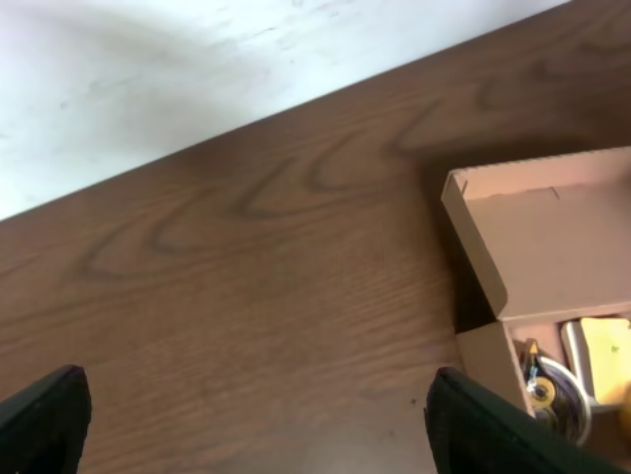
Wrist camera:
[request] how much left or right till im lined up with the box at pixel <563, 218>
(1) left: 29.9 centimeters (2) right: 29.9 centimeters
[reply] (2) right: 29.9 centimeters
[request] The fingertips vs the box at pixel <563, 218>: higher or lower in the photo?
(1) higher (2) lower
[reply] (2) lower
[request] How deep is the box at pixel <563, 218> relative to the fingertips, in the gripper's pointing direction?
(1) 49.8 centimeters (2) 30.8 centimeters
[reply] (2) 30.8 centimeters
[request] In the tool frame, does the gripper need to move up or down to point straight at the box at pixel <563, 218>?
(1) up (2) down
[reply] (2) down
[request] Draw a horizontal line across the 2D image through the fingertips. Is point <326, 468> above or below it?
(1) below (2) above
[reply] (1) below
